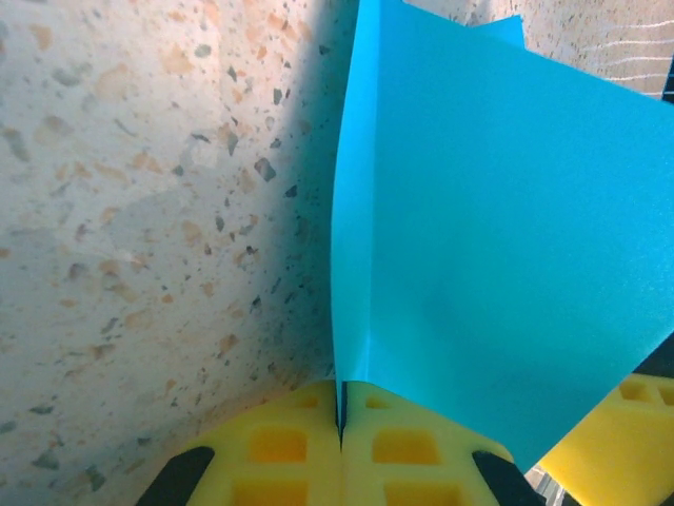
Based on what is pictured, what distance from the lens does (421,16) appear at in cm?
8.3

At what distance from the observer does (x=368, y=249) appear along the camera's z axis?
9.7 cm

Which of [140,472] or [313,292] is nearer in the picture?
[140,472]

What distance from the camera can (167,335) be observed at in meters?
0.066

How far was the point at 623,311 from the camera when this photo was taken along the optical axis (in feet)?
0.280

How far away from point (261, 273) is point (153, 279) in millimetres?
21

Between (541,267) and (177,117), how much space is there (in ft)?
0.251

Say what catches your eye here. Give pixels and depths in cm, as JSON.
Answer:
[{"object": "paper plane", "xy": [495, 242], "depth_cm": 9.0}]

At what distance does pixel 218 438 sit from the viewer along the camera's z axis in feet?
0.215

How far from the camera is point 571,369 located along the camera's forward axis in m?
0.094

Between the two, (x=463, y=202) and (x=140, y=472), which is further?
(x=463, y=202)

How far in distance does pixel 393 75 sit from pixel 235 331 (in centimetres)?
6.2

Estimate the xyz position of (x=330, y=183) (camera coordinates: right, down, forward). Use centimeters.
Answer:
(-0.1, -1.4, 8.6)

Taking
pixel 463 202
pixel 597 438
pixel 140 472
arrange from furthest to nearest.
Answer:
1. pixel 597 438
2. pixel 463 202
3. pixel 140 472

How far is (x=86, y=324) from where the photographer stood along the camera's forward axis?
0.057 m

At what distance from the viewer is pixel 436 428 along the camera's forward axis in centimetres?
6.9

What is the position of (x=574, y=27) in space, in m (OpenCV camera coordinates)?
(0.101, -0.095, 0.173)

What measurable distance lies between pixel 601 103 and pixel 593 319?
44 mm
